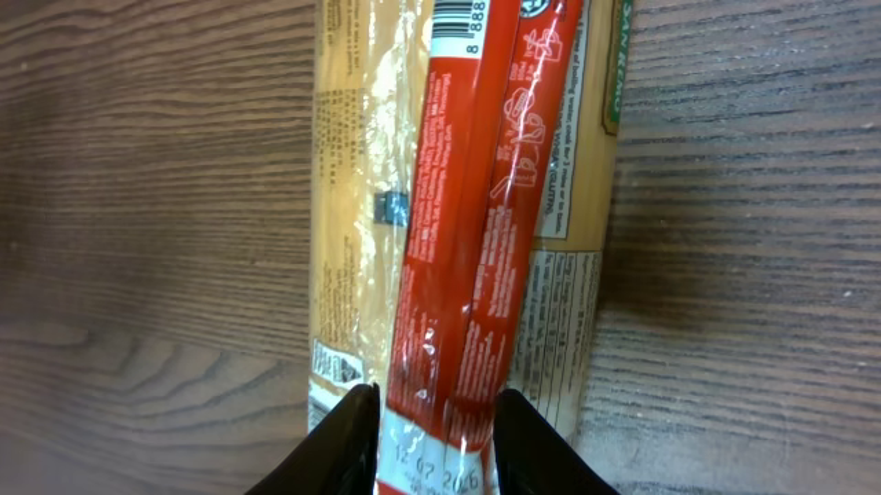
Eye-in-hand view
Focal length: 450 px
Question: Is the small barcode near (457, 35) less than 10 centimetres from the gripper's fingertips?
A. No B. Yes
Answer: B.

